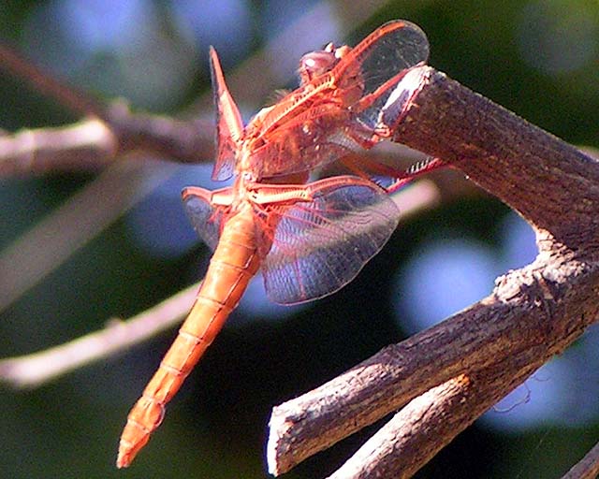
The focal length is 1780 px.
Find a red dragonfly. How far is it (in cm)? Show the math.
Position in the image: (285, 200)
Endpoints: (121, 466), (398, 21)
Apparent span = √((398 − 121)² + (466 − 21)²) = 524 px
Actual span ≈ 6.3 cm
Distance from the camera = focal length × actual span / apparent span = 1780 × 6.3 / 524 = 21.4 cm
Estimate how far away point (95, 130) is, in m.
0.244
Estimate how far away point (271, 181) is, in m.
0.219
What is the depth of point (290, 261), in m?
0.214
